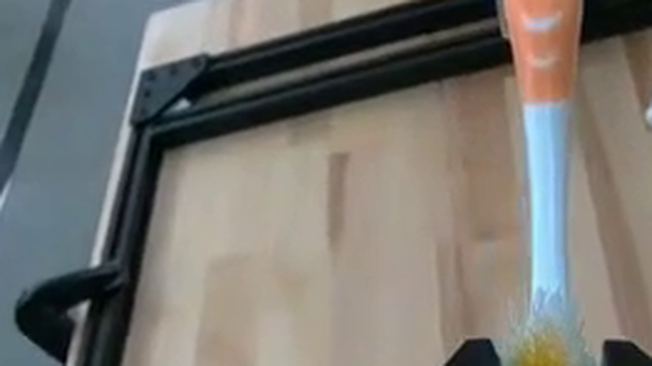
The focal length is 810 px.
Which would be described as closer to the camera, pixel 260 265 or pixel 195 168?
pixel 260 265

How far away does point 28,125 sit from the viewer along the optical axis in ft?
7.65

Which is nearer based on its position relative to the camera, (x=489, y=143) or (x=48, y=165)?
(x=489, y=143)

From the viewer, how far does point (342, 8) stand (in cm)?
68.0

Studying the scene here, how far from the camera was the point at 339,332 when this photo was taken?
49.1 cm

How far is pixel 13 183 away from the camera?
7.207ft

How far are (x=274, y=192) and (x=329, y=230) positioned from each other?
2.42 inches

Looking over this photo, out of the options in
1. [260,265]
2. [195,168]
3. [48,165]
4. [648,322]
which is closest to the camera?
[648,322]

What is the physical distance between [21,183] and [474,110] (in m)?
1.84

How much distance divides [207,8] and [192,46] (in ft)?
0.16

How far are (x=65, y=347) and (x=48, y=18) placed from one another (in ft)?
7.37

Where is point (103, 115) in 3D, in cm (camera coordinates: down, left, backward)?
(-17.0, 56.1, -223.7)

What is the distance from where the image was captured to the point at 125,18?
2.48 m

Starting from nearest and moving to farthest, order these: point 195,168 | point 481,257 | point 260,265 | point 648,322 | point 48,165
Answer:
point 648,322, point 481,257, point 260,265, point 195,168, point 48,165

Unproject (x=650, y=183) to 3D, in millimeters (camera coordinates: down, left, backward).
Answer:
(-1, -196, -465)

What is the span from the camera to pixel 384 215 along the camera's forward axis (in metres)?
0.53

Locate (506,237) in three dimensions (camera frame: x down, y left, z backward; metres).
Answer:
(0.033, -0.111, -0.483)

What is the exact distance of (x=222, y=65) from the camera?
668 millimetres

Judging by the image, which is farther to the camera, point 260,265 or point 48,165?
point 48,165

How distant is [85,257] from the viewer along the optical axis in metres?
1.92

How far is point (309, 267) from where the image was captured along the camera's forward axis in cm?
53.1

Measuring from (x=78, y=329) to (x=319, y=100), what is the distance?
0.753ft

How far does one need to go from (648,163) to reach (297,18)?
1.094 feet
